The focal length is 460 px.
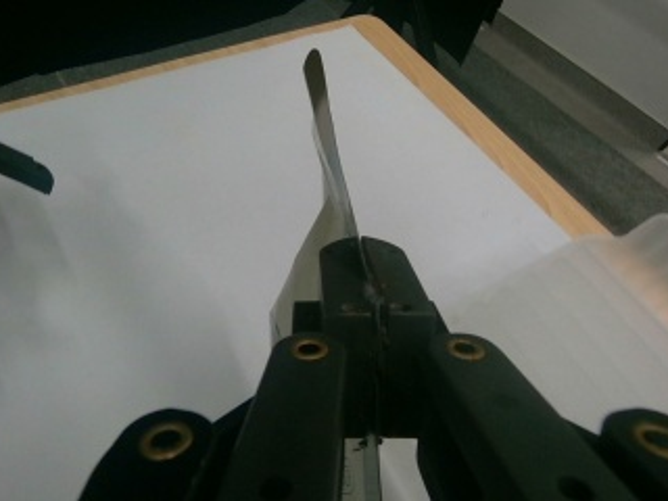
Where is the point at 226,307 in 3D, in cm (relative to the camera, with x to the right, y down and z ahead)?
(-7.7, 4.1, 32.3)

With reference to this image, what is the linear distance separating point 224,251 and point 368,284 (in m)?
0.272

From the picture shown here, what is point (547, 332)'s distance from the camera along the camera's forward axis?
1.121ft

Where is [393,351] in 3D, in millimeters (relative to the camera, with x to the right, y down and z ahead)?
(10, 18, 79)

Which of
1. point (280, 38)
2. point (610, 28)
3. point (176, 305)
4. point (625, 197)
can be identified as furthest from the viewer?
point (610, 28)

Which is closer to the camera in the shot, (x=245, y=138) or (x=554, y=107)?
(x=245, y=138)

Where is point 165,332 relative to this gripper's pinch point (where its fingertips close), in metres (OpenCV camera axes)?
(-0.120, 0.050, 0.194)

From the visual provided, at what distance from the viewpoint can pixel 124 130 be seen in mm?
401

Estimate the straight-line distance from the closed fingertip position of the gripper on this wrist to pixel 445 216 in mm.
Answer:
301

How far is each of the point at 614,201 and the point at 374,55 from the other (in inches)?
47.29

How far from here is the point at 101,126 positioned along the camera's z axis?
0.400 metres

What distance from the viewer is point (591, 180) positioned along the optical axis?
1435 mm

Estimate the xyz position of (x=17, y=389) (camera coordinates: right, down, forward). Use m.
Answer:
(-0.198, 0.087, 0.275)

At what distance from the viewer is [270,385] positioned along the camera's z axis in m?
0.063

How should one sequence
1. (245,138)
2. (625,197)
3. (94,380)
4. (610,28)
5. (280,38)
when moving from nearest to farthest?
1. (94,380)
2. (245,138)
3. (280,38)
4. (625,197)
5. (610,28)

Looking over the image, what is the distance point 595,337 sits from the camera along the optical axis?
1.123ft

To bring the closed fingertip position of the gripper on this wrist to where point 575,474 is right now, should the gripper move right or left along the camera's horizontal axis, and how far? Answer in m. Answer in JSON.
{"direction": "right", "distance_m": 0.021}

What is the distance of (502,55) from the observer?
1759mm

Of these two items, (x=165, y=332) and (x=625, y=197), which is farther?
(x=625, y=197)

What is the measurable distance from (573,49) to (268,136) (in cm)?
168.3

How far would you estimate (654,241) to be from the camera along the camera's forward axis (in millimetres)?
309

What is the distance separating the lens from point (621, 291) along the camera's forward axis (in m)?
0.341

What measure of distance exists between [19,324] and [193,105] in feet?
0.800

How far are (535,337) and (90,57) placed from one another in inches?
59.77

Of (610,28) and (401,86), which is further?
(610,28)

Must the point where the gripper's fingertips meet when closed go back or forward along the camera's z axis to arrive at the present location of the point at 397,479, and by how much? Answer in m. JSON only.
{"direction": "forward", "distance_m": 0.165}

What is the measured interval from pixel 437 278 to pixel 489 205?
0.322 feet
